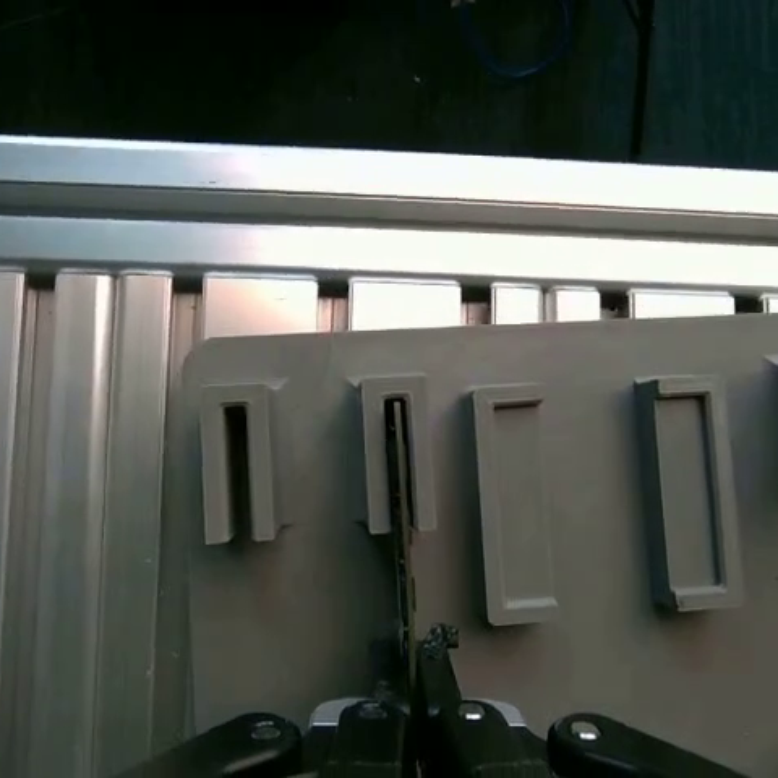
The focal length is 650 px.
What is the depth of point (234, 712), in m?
0.16
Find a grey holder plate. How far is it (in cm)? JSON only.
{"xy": [603, 498], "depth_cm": 16.9}
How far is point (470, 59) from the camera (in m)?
1.04
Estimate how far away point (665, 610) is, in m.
0.17
